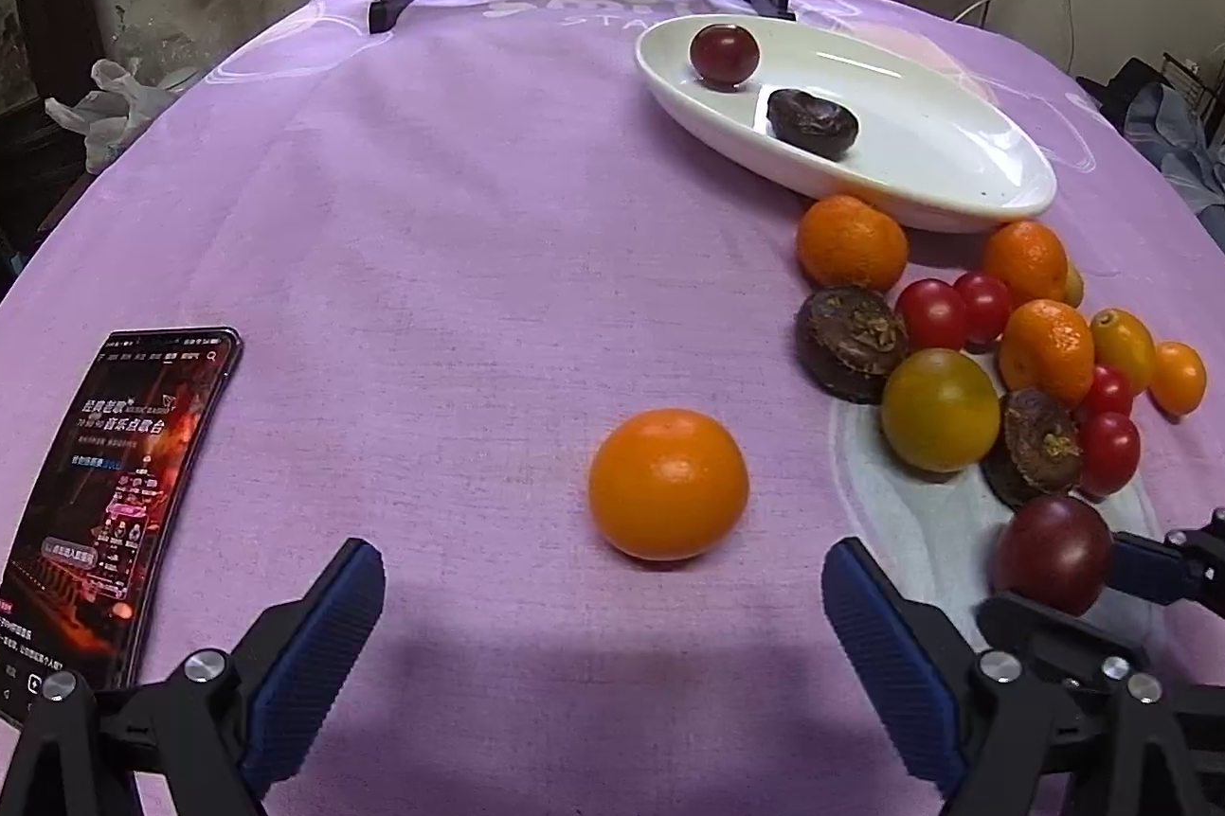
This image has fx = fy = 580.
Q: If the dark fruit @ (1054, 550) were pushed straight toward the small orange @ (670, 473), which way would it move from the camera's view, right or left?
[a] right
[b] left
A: b
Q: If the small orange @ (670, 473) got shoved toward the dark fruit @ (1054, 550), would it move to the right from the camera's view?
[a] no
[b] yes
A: b
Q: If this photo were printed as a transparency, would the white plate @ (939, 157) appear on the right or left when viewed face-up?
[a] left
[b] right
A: b
